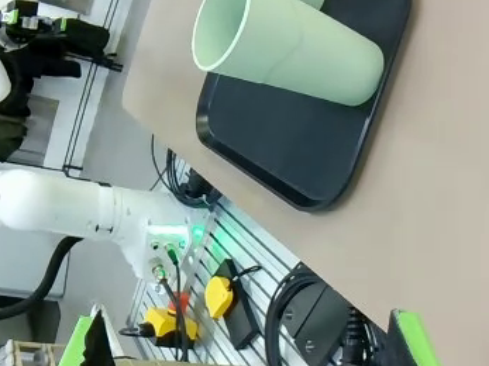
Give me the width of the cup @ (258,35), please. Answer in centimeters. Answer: Approximately 6.9 cm.
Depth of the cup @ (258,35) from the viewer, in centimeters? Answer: Looks like 35.4 cm.
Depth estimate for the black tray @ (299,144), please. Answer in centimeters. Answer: Maybe 51.9 cm.
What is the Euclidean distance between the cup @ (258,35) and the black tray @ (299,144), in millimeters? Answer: Looks like 186 mm.
